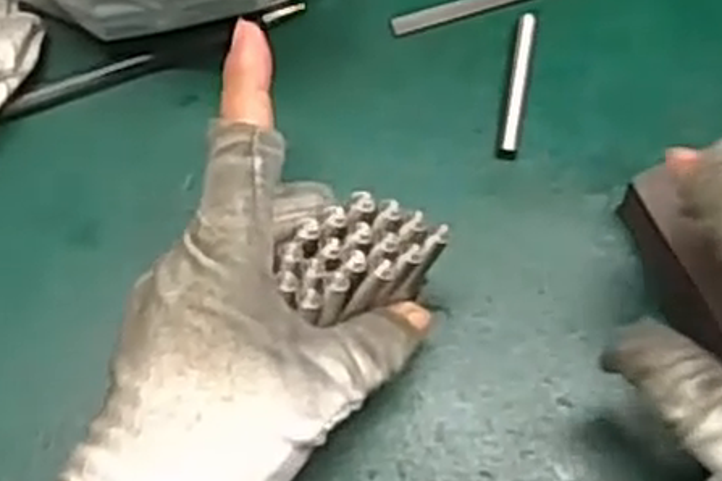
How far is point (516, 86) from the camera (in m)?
0.407
